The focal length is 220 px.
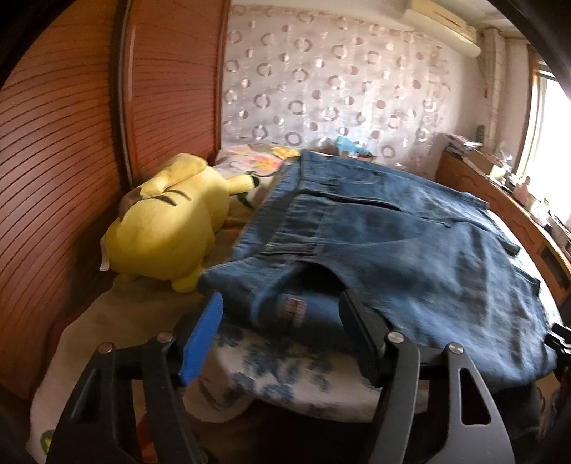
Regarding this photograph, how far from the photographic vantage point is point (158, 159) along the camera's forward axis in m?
0.640

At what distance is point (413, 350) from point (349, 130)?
2126 mm

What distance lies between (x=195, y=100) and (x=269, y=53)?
1245 mm

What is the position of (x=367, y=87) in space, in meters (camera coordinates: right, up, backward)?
(0.777, 1.358, -1.514)

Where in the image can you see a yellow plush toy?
(168, 231)

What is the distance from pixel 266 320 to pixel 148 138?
0.679 metres

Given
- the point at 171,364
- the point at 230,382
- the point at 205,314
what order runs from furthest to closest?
the point at 230,382, the point at 205,314, the point at 171,364

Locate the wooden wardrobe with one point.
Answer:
(53, 161)

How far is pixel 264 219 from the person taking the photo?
26.3cm

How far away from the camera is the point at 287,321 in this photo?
147mm

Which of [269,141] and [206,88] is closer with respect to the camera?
[206,88]

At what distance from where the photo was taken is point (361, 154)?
5.766 feet

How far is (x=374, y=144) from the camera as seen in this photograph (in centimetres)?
182.7

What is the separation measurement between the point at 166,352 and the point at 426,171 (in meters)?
2.486

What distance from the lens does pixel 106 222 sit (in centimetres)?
48.2

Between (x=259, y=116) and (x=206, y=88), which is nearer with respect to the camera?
(x=206, y=88)

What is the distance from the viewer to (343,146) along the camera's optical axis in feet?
5.906

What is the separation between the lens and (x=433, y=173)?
1.846 meters

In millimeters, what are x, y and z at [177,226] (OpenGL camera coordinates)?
(-181, 26, -366)
